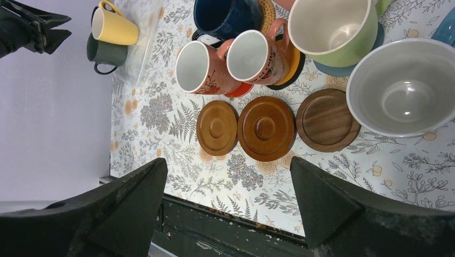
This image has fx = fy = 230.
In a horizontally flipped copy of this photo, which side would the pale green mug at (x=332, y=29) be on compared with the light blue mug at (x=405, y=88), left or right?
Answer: right
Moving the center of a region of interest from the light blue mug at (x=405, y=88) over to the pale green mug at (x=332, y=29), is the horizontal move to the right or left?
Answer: left
